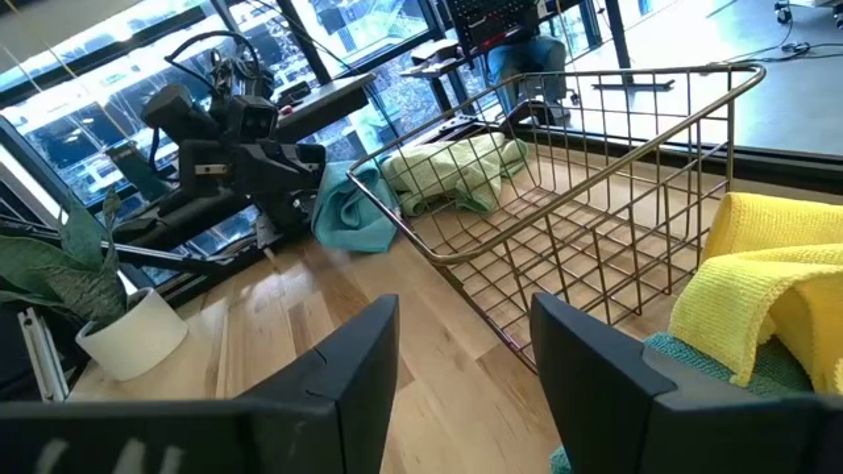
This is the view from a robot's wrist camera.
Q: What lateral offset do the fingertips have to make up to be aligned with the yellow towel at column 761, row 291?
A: Roughly 12.2 cm right for the yellow towel at column 761, row 291.
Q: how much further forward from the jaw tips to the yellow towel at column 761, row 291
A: 5.4 cm ahead.
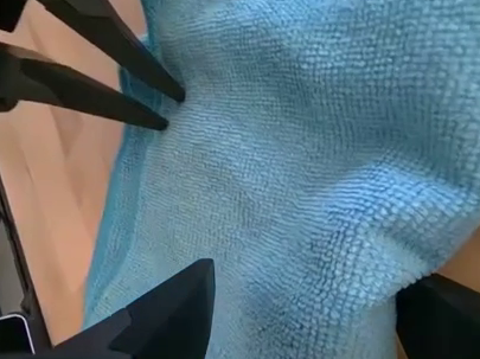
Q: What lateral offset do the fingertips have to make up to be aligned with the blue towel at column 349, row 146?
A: Roughly 0.9 cm right for the blue towel.
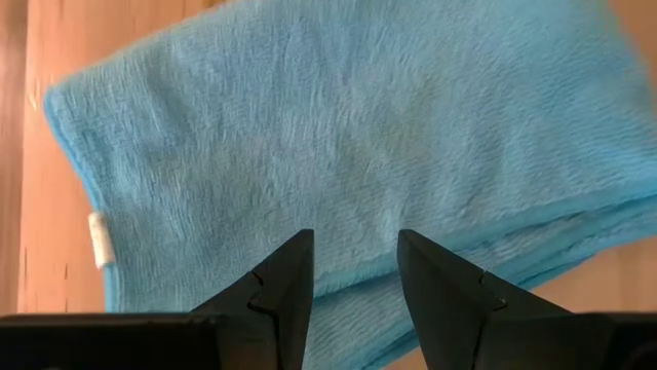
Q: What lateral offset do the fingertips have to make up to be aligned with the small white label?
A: Roughly 10.7 cm left for the small white label.
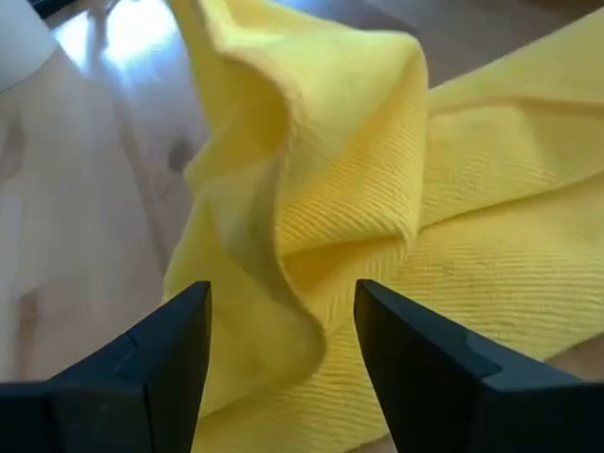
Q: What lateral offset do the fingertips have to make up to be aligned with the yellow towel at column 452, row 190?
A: Roughly 6.6 cm right for the yellow towel.
